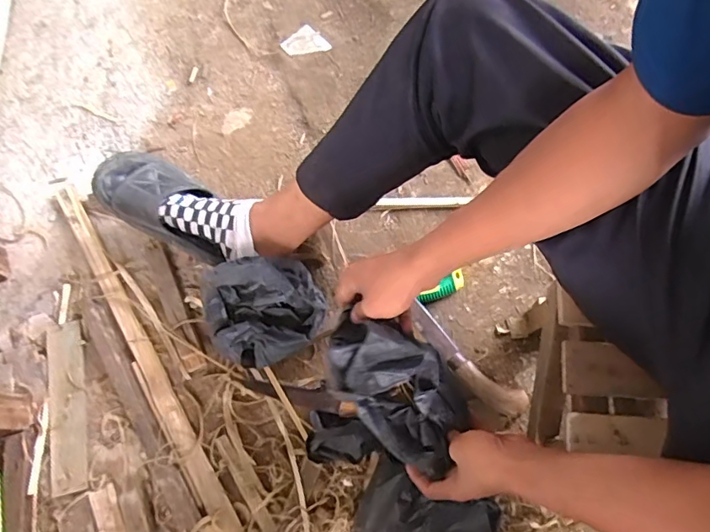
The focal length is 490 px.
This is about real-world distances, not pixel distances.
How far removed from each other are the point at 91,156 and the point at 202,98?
22.9cm

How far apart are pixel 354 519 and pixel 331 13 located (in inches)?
36.79

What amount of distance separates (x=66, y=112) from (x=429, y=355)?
0.865 m

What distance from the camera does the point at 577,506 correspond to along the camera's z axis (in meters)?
0.374

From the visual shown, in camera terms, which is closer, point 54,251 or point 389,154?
point 389,154

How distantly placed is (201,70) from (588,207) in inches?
33.07

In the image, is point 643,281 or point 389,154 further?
point 389,154

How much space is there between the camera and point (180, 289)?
0.876 meters

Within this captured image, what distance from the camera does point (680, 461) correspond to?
34.3 centimetres

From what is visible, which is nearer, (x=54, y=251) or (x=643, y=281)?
(x=643, y=281)

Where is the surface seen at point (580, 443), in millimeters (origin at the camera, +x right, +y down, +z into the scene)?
(229, 180, 469)

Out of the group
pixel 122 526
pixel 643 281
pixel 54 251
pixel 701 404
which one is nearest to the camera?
pixel 701 404

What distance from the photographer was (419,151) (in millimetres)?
601

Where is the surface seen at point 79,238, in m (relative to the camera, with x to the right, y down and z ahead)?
(-0.464, -0.046, 0.918)

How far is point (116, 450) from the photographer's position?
2.611ft

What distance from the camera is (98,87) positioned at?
3.354 feet

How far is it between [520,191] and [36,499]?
818 millimetres

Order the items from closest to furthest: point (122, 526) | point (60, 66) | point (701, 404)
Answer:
point (701, 404) < point (122, 526) < point (60, 66)

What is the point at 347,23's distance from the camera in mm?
1011

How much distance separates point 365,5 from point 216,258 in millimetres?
602

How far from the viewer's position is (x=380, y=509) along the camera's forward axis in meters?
0.639

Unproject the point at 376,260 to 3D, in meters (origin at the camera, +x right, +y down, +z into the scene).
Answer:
(0.025, -0.006, 0.516)

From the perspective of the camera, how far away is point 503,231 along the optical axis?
44.1cm
